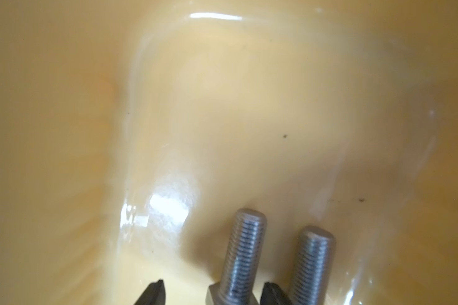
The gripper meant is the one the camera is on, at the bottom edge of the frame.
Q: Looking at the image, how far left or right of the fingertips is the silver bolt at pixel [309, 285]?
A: 45 millimeters right
